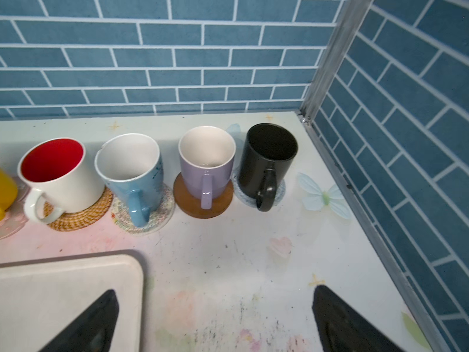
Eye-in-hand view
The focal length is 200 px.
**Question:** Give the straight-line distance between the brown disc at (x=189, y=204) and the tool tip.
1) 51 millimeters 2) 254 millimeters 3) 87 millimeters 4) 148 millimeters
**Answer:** 2

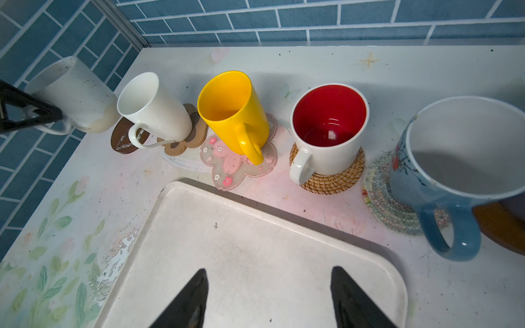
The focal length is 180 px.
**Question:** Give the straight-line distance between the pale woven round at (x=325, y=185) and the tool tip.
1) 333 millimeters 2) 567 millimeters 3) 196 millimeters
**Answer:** 3

